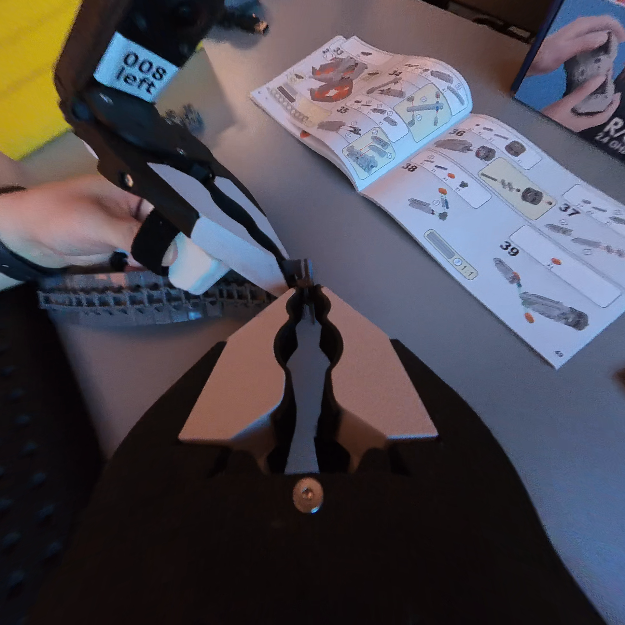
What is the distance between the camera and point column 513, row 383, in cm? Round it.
Around 16 cm.
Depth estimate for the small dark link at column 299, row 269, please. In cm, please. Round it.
Around 16 cm.
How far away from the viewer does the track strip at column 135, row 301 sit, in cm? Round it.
Around 19 cm.
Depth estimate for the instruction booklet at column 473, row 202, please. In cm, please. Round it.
Around 20 cm.
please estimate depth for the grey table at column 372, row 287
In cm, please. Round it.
Around 19 cm.
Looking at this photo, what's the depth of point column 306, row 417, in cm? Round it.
Around 17 cm.
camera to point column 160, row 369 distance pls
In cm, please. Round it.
Around 20 cm.
